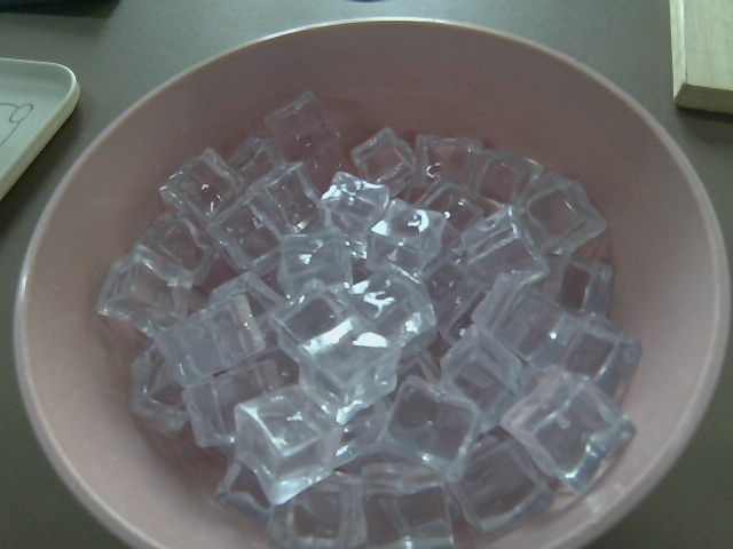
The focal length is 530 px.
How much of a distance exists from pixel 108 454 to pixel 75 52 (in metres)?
0.338

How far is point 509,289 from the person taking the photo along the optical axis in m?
0.192

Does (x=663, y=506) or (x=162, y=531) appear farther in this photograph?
(x=663, y=506)

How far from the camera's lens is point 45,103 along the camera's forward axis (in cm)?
35.4

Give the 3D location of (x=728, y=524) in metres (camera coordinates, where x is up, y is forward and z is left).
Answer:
(-0.092, 0.197, -0.135)

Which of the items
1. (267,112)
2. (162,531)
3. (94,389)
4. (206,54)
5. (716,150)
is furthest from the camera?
(206,54)

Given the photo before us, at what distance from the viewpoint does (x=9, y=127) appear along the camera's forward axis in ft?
1.129

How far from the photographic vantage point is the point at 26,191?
315mm

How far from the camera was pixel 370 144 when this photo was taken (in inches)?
9.64

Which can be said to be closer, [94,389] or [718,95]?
[94,389]

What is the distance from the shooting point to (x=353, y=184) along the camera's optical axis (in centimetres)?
23.4

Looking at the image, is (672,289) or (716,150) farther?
(716,150)

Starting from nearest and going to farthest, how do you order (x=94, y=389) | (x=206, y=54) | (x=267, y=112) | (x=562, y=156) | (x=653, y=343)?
(x=653, y=343) < (x=94, y=389) < (x=562, y=156) < (x=267, y=112) < (x=206, y=54)

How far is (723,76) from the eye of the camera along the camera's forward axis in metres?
0.295

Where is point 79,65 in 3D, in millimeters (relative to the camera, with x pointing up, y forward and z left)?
(151, 377, 204)

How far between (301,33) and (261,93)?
0.103 feet

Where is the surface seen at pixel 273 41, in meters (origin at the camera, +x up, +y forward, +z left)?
(0.101, 0.228, 0.040)

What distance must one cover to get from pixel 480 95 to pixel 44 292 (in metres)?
0.190

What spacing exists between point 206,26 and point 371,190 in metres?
0.246

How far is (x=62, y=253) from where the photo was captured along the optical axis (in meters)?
0.202

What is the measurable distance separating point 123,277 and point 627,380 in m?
0.189

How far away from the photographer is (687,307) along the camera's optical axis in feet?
0.531

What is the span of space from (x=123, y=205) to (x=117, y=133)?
0.097 ft
